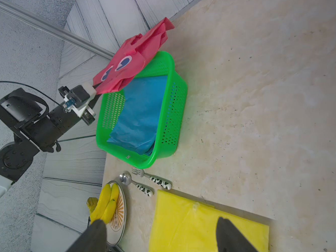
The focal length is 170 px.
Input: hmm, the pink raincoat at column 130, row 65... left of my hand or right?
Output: Confirmed: left.
